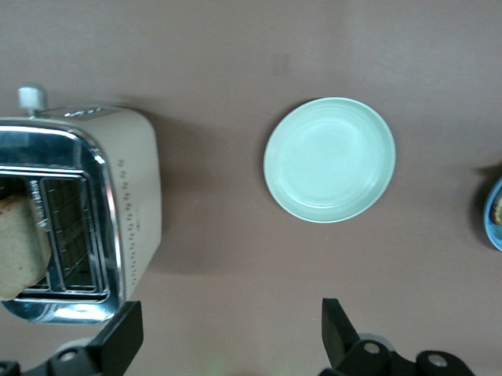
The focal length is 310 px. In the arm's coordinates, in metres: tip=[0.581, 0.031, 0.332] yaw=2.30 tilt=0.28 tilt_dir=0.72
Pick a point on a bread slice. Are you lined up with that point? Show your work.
Bread slice: at (25, 258)
Going straight down, the gripper lands at: (247, 152)
Error right in the picture ~ -0.241 m
Error up in the picture ~ -0.067 m
Picture right, in the arm's axes = (cos(yaw), sin(yaw)) = (cos(2.30), sin(2.30)) = (-0.666, 0.746)
Picture up, in the arm's axes = (-sin(yaw), cos(yaw)) = (-0.746, -0.666)
Move = error right * picture right + error up * picture up = -0.241 * (-0.666, 0.746) + (-0.067) * (-0.746, -0.666) = (0.210, -0.135) m
Goal = tip + move = (0.581, 0.031) + (0.210, -0.135) = (0.791, -0.104) m
Distance to move = sqrt(0.210**2 + (-0.135)**2) = 0.250 m
Lined up (within 0.02 m)? 0.250 >= 0.02, so no
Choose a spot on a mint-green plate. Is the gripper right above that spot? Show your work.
Mint-green plate: at (330, 160)
Going straight down, the gripper lands at: (247, 152)
Error right in the picture ~ 0.131 m
Error up in the picture ~ -0.012 m
Picture right, in the arm's axes = (cos(yaw), sin(yaw)) = (cos(2.30), sin(2.30)) = (-0.666, 0.746)
Picture up, in the arm's axes = (-sin(yaw), cos(yaw)) = (-0.746, -0.666)
Move = error right * picture right + error up * picture up = 0.131 * (-0.666, 0.746) + (-0.012) * (-0.746, -0.666) = (-0.078, 0.106) m
Goal = tip + move = (0.581, 0.031) + (-0.078, 0.106) = (0.503, 0.137) m
Distance to move = sqrt((-0.078)**2 + 0.106**2) = 0.132 m
Lined up (within 0.02 m)? 0.132 >= 0.02, so no
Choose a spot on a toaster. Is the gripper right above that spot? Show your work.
Toaster: at (82, 162)
Going straight down, the gripper lands at: (247, 152)
Error right in the picture ~ -0.157 m
Error up in the picture ~ 0.039 m (measured parallel to the ground, though from here the point appears below the landing spot)
Picture right, in the arm's axes = (cos(yaw), sin(yaw)) = (cos(2.30), sin(2.30)) = (-0.666, 0.746)
Picture up, in the arm's axes = (-sin(yaw), cos(yaw)) = (-0.746, -0.666)
Move = error right * picture right + error up * picture up = -0.157 * (-0.666, 0.746) + 0.039 * (-0.746, -0.666) = (0.075, -0.143) m
Goal = tip + move = (0.581, 0.031) + (0.075, -0.143) = (0.656, -0.112) m
Distance to move = sqrt(0.075**2 + (-0.143)**2) = 0.161 m
Lined up (within 0.02 m)? 0.161 >= 0.02, so no
